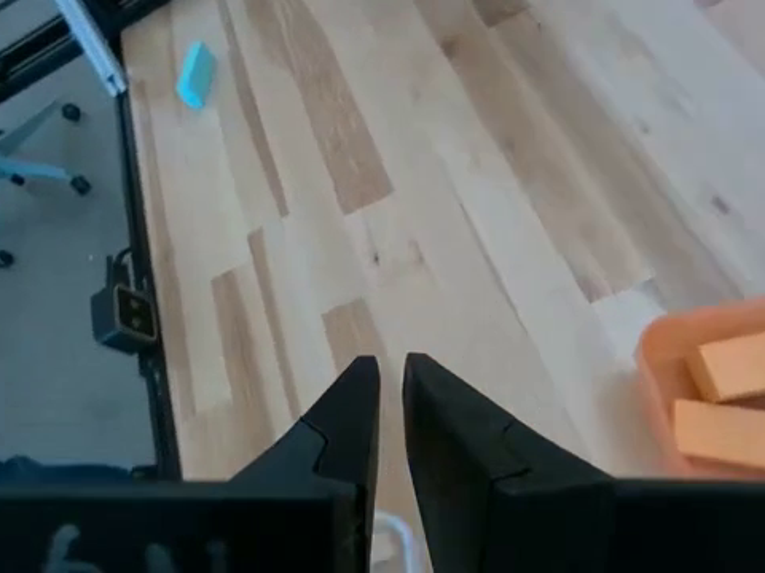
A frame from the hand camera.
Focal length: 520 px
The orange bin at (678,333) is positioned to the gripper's right.
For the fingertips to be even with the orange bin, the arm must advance 6.1 in.
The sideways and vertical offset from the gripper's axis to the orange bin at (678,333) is 6.7 in right and 2.5 in down.
